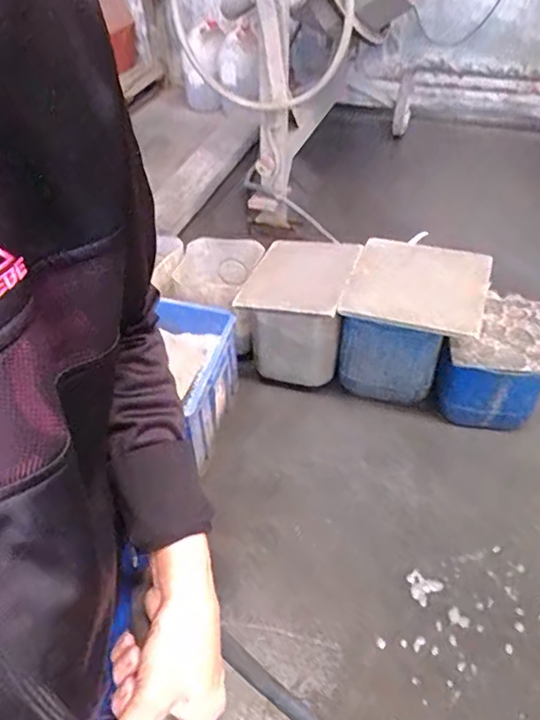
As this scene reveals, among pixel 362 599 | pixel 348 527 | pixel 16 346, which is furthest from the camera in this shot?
pixel 348 527

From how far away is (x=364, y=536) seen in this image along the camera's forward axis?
1.429 m

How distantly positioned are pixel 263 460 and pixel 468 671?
71.0 cm

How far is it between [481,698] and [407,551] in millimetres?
340

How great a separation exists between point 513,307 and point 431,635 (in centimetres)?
94.9

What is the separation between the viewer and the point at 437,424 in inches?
65.02

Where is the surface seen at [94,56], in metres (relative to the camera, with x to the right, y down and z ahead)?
(-0.065, -0.113, 0.206)

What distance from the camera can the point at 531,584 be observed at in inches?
52.09

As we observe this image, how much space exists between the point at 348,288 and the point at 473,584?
810mm

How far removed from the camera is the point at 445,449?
1.589 m

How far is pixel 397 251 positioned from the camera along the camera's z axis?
167.0cm

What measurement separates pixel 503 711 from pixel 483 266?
3.503ft

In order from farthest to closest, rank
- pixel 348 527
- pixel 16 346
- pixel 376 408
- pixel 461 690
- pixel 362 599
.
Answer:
1. pixel 376 408
2. pixel 348 527
3. pixel 362 599
4. pixel 461 690
5. pixel 16 346

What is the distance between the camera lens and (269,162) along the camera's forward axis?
227.6 cm

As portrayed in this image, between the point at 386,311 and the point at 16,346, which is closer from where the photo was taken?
the point at 16,346

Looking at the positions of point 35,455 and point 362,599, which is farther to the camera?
point 362,599

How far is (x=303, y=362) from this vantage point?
163.6 cm

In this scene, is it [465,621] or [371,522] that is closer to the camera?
[465,621]

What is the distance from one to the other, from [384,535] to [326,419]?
0.419m

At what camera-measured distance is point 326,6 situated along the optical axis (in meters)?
1.915

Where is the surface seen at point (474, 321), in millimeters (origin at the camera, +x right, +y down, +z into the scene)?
(512, -96, 1384)

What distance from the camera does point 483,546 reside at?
1378mm

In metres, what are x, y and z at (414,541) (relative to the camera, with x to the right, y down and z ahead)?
(0.367, 0.461, 1.404)
